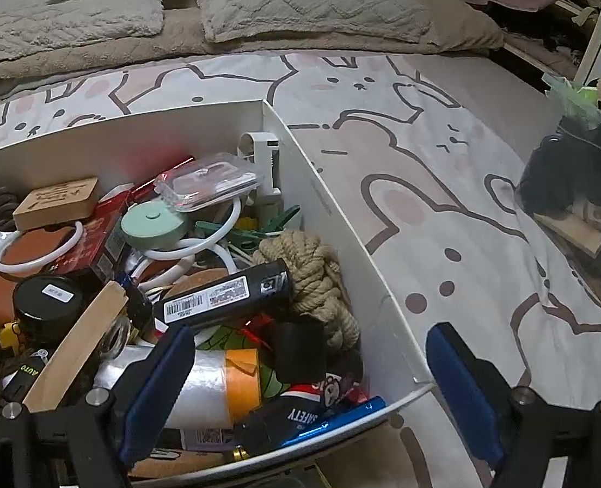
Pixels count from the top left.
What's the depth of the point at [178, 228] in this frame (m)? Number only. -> 0.212
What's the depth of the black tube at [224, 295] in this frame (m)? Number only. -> 0.167
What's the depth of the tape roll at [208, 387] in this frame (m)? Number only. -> 0.139
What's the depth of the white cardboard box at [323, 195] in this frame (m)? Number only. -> 0.202
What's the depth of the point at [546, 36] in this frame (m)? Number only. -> 0.811
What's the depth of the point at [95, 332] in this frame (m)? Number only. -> 0.143
